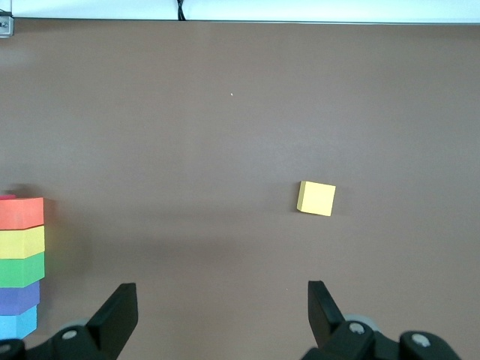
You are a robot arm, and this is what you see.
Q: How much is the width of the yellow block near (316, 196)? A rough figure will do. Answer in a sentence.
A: The yellow block near (316, 196) is approximately 67 mm in width.
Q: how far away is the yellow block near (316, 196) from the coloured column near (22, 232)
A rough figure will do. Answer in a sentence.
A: Measured point to point, the coloured column near (22, 232) and the yellow block near (316, 196) are 613 mm apart.
